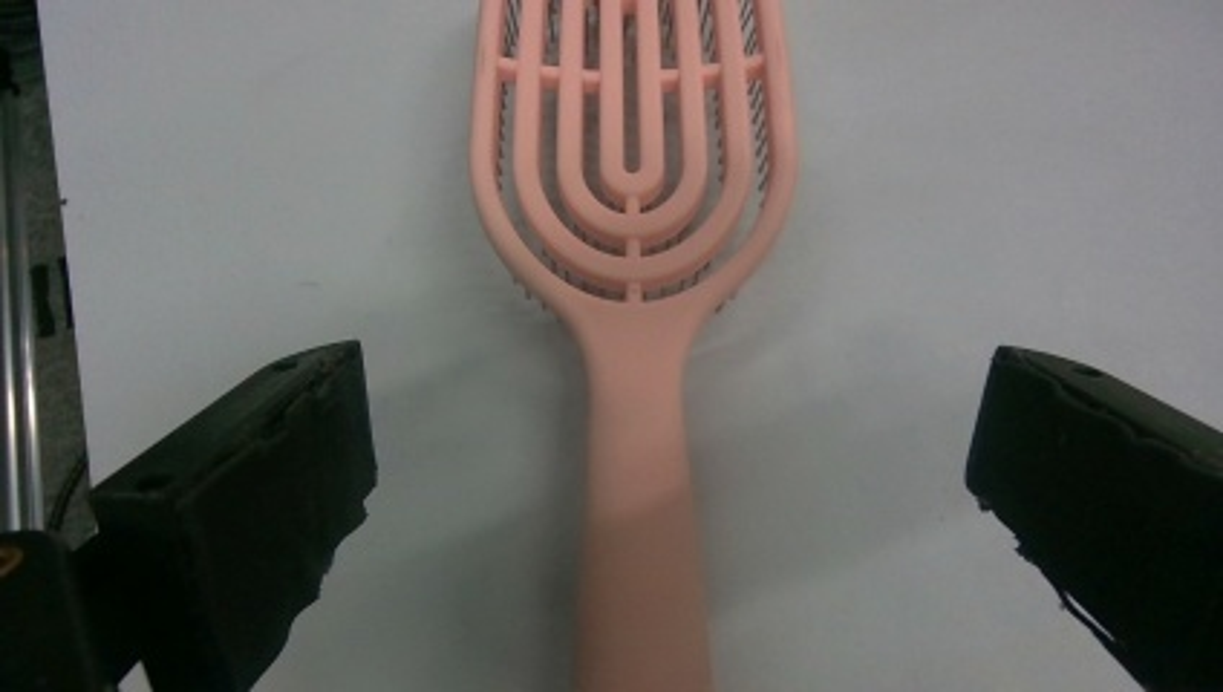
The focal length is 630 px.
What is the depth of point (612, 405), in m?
0.132
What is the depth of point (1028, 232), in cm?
16.6
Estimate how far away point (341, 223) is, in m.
0.177
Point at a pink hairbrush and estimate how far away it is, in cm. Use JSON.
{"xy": [636, 165], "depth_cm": 14.3}
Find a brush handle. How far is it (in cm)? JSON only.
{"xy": [644, 627], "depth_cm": 11.4}
